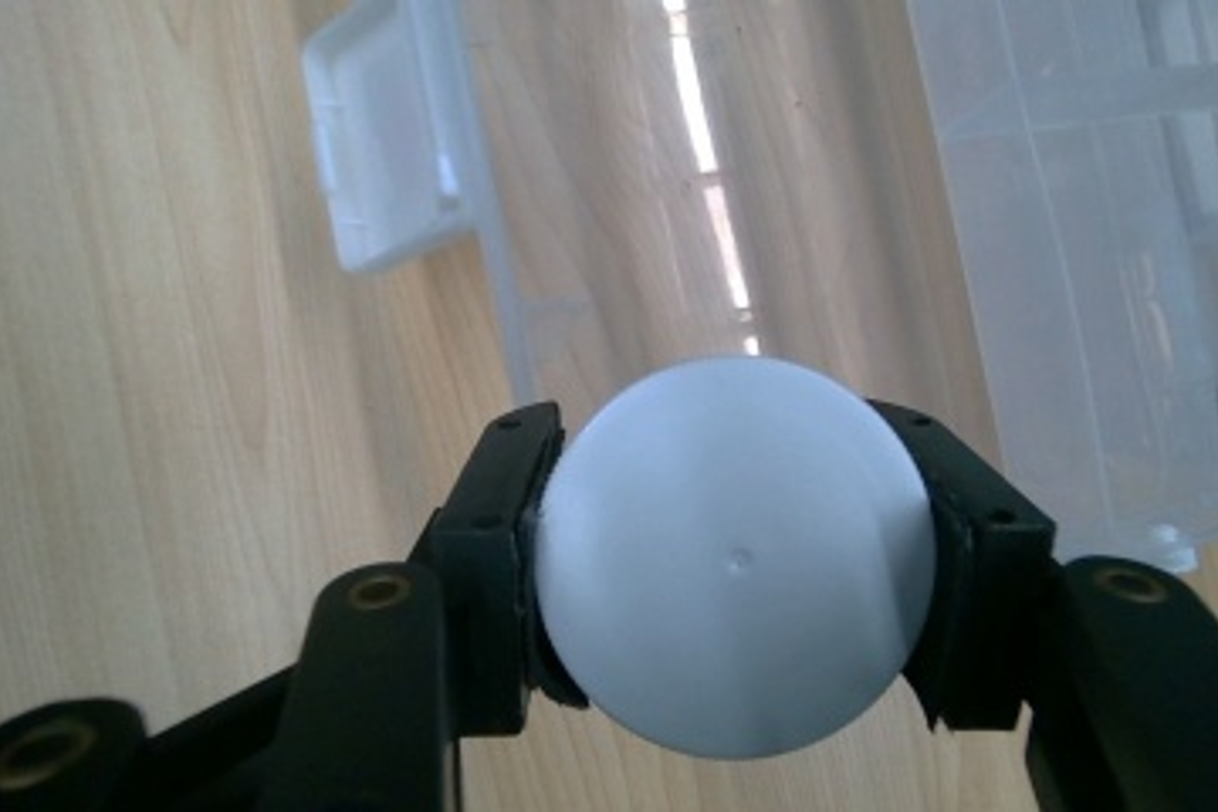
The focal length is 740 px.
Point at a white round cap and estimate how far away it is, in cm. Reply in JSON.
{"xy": [739, 532], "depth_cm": 7.8}
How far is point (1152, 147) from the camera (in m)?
0.336
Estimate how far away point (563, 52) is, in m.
0.284
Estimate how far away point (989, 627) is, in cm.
7.4
